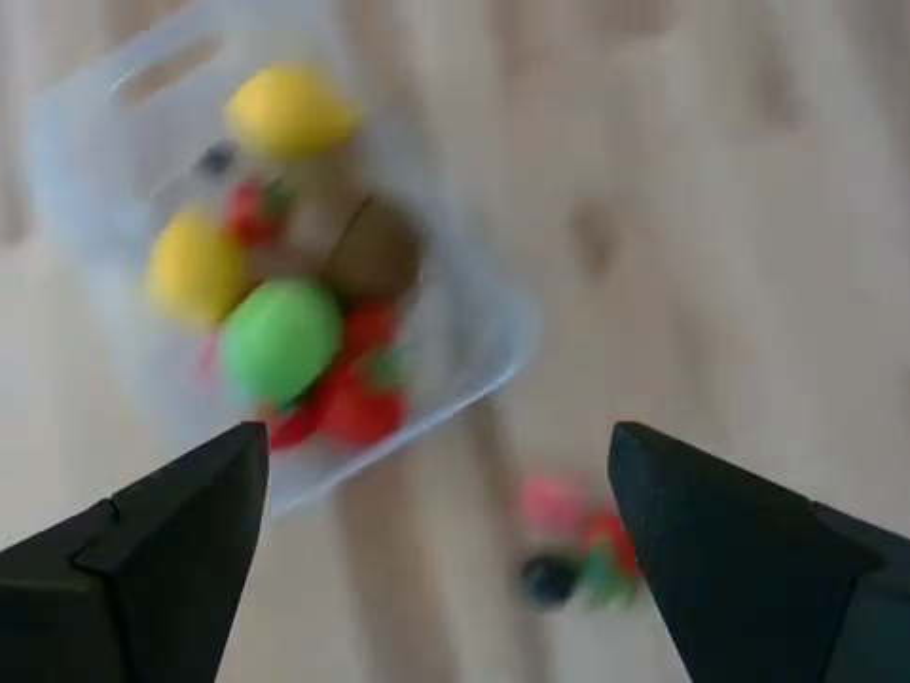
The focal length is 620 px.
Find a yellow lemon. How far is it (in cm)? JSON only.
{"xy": [292, 120], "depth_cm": 28.1}
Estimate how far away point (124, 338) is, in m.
0.312
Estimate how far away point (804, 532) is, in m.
0.068
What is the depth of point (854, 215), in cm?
28.9
